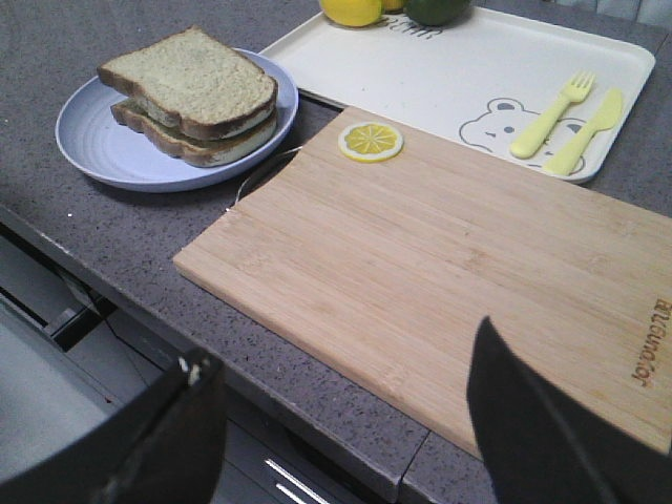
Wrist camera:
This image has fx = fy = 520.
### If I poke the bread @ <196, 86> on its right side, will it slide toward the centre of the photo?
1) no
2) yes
1

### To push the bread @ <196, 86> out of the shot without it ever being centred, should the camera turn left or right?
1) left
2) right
2

